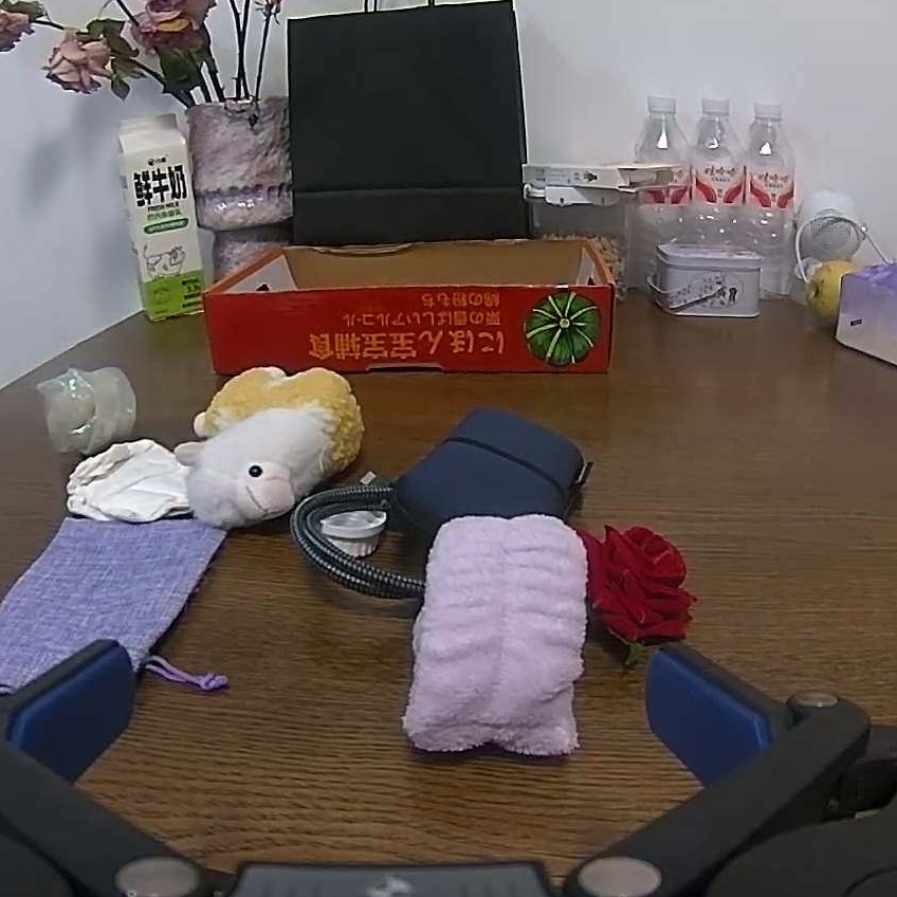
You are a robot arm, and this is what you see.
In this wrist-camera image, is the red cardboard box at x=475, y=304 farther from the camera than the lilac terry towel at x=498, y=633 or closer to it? farther
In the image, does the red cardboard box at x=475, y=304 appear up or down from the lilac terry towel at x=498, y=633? up
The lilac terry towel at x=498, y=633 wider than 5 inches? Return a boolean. false
